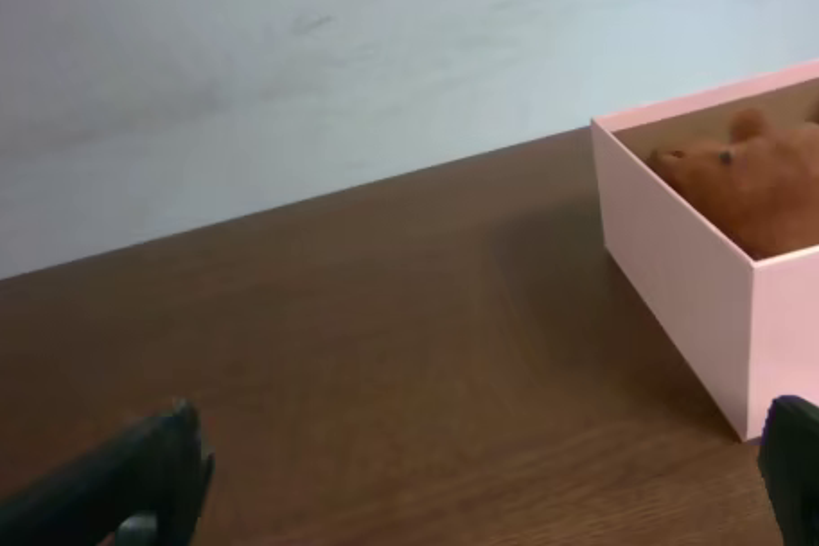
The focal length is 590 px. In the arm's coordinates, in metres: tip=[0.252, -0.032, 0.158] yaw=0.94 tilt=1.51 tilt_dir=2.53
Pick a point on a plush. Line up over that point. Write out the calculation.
Plush: at (771, 184)
Spot straight below the gripper: below the picture
Error right in the picture ≈ 0.144 m
Error up in the picture ≈ 0.235 m
Picture right, in the arm's axes = (cos(yaw), sin(yaw)) = (cos(0.94), sin(0.94)) = (0.590, 0.808)
Picture up, in the arm's axes = (-sin(yaw), cos(yaw)) = (-0.808, 0.590)
Move = error right × picture right + error up × picture up = 0.144 × (0.590, 0.808) + 0.235 × (-0.808, 0.590) = (-0.105, 0.255) m
New position = tip + move = (0.252, -0.032) + (-0.105, 0.255) = (0.147, 0.223) m
Distance to move = √((-0.105)² + 0.255²) = 0.276 m
Already lined up (within 0.02 m)? 0.276 ≥ 0.02, so no
